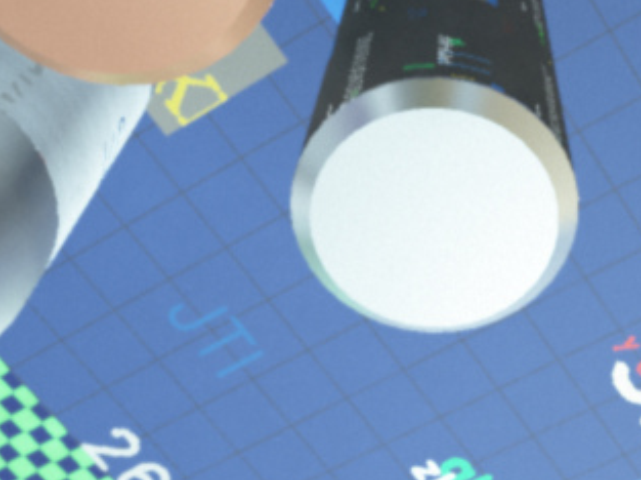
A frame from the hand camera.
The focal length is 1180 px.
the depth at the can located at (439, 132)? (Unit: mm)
203 millimeters from the camera.
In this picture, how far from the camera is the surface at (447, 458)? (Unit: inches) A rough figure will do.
The depth is 16 inches.
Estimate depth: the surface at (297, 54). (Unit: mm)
Roughly 342 millimeters from the viewpoint.
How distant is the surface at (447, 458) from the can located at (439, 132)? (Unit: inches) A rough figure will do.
Looks like 9 inches.
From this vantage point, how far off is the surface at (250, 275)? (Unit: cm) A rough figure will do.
38 centimeters from the camera.
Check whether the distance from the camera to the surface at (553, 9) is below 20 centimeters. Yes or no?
No.
